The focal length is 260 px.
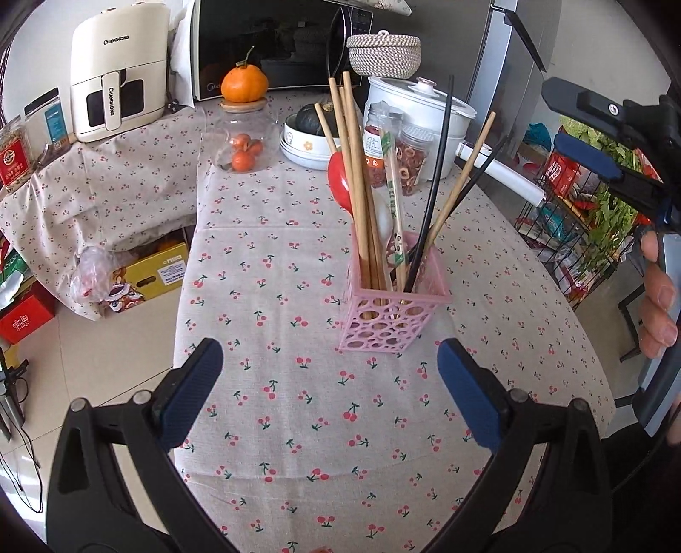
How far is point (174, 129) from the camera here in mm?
427

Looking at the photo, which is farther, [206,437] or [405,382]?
[405,382]

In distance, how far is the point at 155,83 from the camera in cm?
34.7

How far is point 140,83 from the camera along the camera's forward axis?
31.5 centimetres

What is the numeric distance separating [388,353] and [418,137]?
1.085 feet

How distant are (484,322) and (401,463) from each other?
20.3 cm

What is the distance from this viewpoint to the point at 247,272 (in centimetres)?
29.5

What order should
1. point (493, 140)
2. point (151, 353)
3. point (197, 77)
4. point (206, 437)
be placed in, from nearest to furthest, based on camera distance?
point (206, 437) < point (197, 77) < point (151, 353) < point (493, 140)

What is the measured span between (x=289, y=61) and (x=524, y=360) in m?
0.71

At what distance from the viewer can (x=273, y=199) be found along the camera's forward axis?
389mm

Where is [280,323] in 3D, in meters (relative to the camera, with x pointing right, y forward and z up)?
(-0.049, 0.260, -0.057)

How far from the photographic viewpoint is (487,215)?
465mm

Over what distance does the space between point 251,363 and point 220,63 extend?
0.52 m

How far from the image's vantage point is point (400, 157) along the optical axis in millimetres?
405

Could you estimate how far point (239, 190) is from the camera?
1.297 ft

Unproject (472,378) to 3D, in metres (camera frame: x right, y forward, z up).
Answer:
(0.051, 0.077, -0.040)

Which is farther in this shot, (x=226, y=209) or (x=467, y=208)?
(x=467, y=208)

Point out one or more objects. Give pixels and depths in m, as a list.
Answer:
- pink holder [393,317]: 0.207 m
- tabletop [298,425]: 0.193 m
